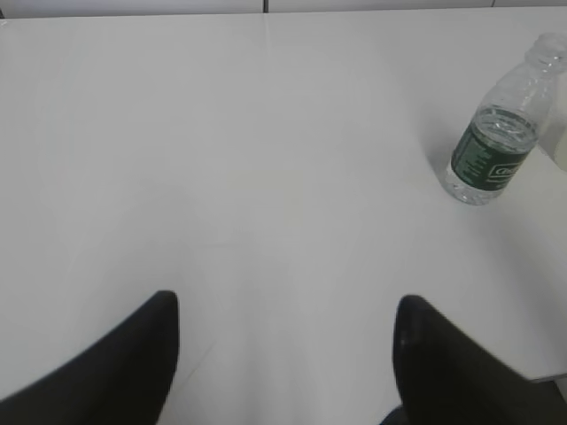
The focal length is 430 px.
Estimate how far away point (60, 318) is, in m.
0.322
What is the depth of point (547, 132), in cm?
48.5
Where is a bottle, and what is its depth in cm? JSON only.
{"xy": [497, 141], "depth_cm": 34.6}
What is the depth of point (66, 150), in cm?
43.4
